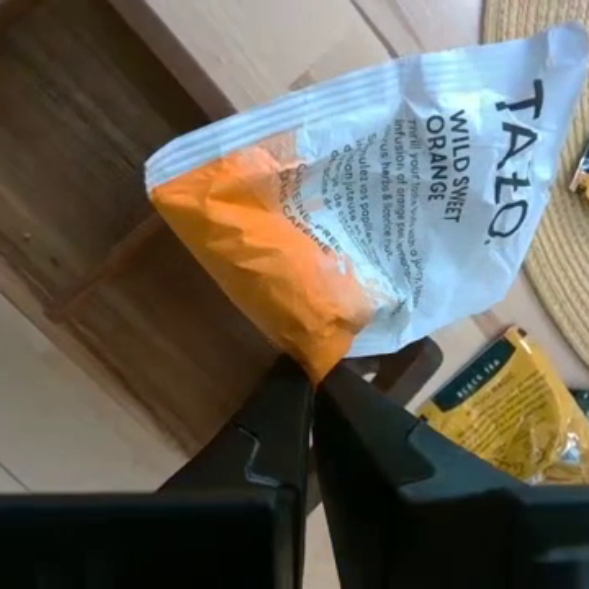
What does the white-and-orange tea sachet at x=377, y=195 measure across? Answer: roughly 7.0 centimeters
